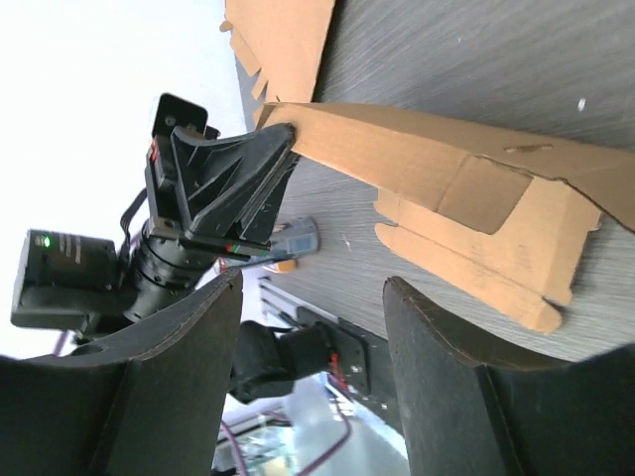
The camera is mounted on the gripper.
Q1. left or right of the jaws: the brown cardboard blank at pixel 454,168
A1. Right

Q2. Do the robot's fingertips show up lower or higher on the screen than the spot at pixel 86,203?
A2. Lower

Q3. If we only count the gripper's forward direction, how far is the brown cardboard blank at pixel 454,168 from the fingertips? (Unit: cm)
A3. Approximately 2.2 centimeters

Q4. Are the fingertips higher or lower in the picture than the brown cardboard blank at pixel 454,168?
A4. Lower

